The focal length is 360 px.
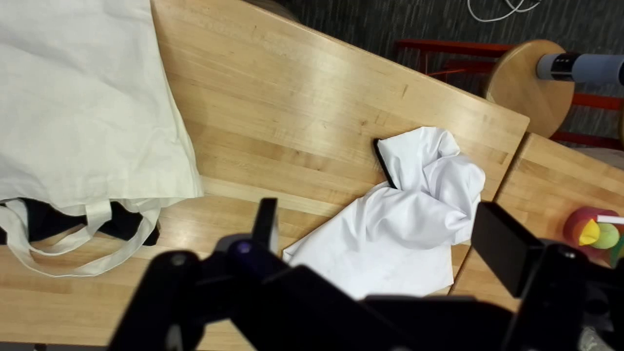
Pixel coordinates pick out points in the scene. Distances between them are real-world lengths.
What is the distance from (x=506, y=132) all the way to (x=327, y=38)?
0.420m

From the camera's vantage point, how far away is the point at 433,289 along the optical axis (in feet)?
2.487

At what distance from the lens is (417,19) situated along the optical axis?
1.690 meters

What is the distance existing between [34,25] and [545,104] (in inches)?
51.12

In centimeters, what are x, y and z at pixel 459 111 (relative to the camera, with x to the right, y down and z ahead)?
(27.0, -11.8, 65.6)

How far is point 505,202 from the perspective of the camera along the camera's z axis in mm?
788

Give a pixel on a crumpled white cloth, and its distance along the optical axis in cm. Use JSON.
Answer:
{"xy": [390, 234], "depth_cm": 66.5}

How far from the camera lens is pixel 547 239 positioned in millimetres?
861

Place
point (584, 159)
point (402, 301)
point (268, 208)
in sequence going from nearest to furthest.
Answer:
point (402, 301) < point (268, 208) < point (584, 159)

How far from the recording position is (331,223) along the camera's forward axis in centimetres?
62.1

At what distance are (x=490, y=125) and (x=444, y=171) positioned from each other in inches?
5.60

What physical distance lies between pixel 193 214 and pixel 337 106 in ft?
0.937

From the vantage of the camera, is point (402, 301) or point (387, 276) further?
point (387, 276)

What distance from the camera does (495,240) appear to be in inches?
5.65

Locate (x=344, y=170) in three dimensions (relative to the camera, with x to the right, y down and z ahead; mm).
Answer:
(56, -8, 617)

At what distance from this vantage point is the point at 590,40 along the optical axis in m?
2.026

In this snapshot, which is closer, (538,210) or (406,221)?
(406,221)

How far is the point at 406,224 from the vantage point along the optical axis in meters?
0.643
